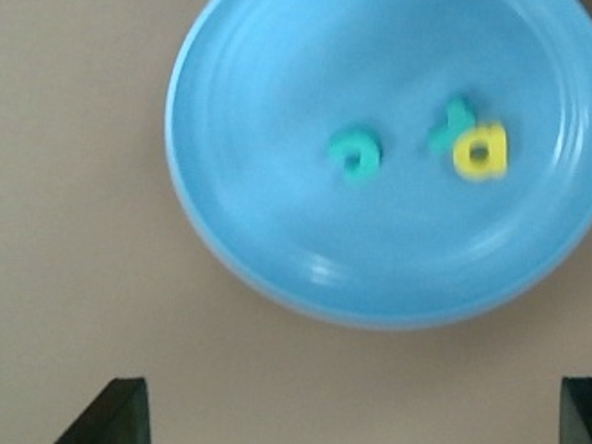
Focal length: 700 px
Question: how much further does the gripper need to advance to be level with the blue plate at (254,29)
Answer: 14 cm.

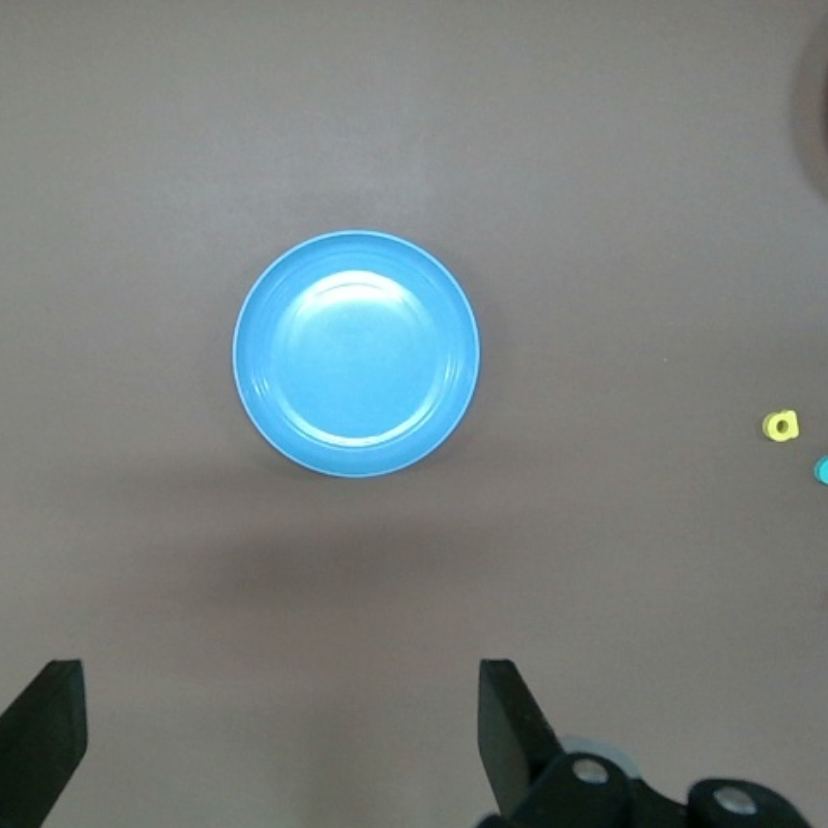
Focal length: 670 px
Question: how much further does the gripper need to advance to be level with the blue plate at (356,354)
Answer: 40 cm.

